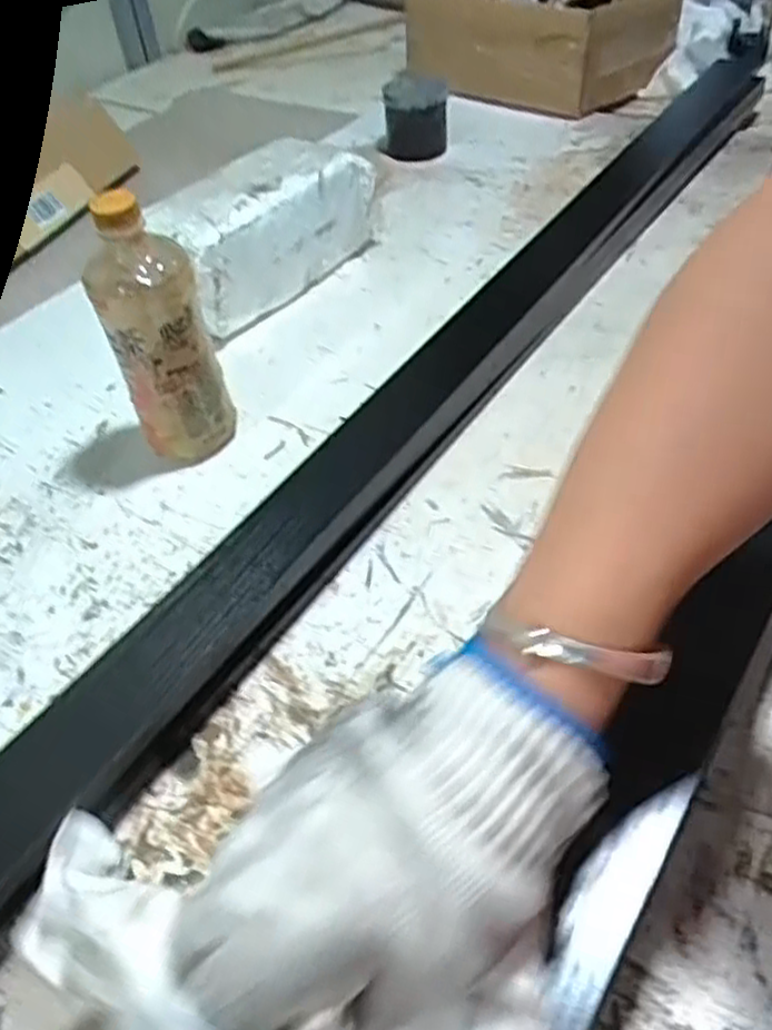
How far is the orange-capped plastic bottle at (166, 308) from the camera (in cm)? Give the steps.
Endpoints: (102, 192), (211, 457)
Real size ≈ 20.8 cm
Apparent size = √((211 - 102)² + (457 - 192)²) = 287 px
Focal length ≈ 810 px
Depth = focal length · real size / apparent size = 810 · 20.8 / 287 = 58.7 cm
